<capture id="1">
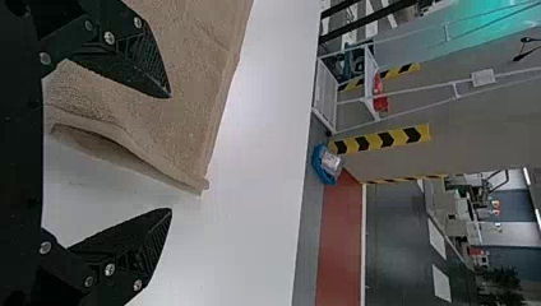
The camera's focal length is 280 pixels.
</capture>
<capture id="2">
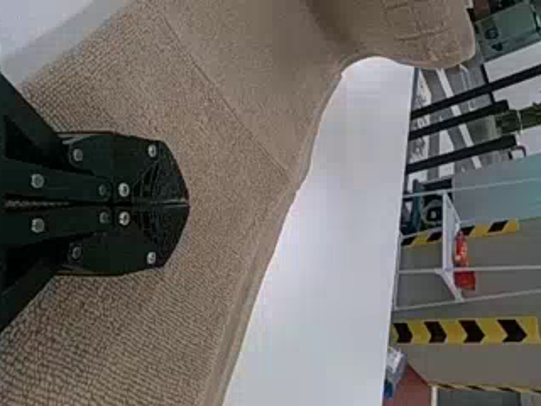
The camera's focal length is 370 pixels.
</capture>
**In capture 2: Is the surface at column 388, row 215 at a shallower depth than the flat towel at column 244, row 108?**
No.

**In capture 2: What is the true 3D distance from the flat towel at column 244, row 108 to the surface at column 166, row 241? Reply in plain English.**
Around 13 centimeters, point to point.

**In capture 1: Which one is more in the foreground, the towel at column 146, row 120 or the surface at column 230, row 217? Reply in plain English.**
The towel at column 146, row 120 sits closer.

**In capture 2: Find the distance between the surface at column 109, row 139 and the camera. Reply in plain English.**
Somewhere near 16 centimeters.

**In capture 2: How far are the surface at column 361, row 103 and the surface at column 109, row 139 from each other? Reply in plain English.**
Around 39 centimeters.

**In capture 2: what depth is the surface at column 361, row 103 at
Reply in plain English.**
About 49 centimeters from the camera.

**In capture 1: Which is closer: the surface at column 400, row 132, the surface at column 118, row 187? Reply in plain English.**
Looks like the surface at column 118, row 187.

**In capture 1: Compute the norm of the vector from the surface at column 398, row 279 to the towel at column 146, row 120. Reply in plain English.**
I get 416 centimeters.

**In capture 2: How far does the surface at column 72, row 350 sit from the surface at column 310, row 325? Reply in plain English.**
It comes to 18 centimeters.

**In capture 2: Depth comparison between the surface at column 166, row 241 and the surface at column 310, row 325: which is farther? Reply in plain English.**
The farther one is the surface at column 310, row 325.

